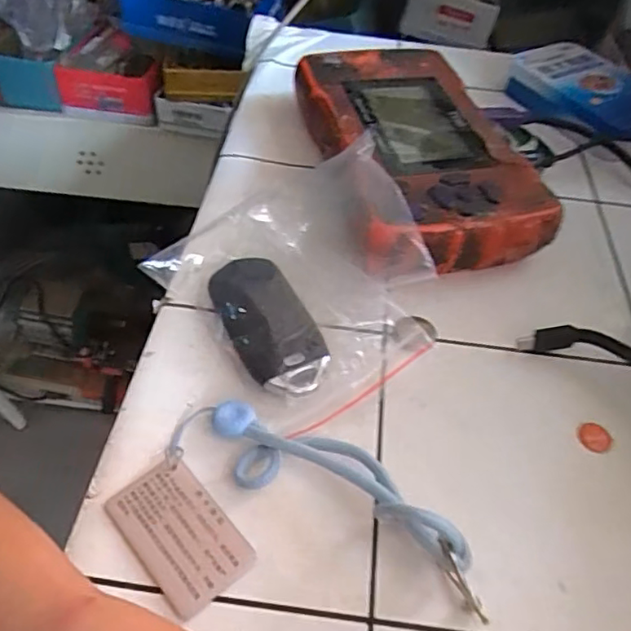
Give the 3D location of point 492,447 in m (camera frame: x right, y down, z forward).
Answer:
(0.070, 0.053, 0.232)

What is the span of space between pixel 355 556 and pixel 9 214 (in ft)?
2.948

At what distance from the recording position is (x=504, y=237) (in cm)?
27.6

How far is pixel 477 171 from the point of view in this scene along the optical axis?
0.292m

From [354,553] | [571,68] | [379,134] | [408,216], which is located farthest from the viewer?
[571,68]

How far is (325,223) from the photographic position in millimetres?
271

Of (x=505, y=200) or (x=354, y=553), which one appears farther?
(x=505, y=200)

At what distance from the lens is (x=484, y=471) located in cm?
22.6

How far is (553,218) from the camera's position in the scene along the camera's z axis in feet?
0.906

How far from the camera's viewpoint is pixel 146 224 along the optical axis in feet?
3.052

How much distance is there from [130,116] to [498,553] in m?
0.565

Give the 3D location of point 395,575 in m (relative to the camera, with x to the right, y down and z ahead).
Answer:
(0.027, 0.088, 0.198)

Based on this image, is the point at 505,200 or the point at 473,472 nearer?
the point at 473,472

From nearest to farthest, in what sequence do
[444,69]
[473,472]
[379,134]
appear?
[473,472] → [379,134] → [444,69]

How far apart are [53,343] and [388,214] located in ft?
2.948

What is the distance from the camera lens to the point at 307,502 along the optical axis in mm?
212

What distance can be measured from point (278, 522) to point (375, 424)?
0.181 feet

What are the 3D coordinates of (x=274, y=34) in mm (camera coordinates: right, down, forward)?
(-32, -219, 455)

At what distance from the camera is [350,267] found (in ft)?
0.862

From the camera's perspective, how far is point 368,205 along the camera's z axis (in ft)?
0.877

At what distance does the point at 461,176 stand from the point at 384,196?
0.050 meters

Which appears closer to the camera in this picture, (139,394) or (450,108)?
(139,394)

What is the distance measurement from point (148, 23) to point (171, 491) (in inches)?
20.86
